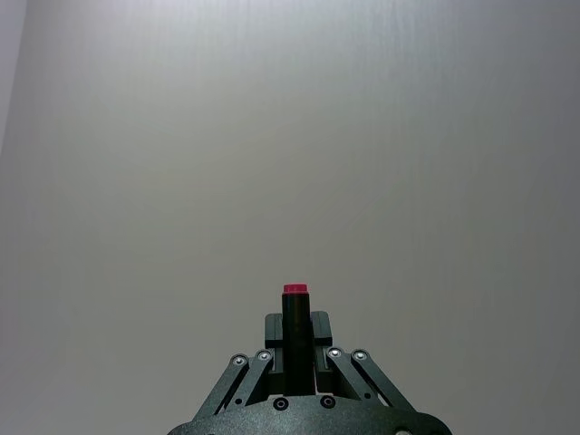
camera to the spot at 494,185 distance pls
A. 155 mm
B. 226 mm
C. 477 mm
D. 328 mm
D.
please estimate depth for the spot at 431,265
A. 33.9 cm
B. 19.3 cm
A.
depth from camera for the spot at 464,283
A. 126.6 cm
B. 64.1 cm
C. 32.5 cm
C.
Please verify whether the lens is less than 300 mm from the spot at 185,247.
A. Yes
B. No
B.
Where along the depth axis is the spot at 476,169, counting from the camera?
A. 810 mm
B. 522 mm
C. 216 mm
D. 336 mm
D.
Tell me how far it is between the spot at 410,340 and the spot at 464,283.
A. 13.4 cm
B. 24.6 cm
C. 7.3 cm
C.
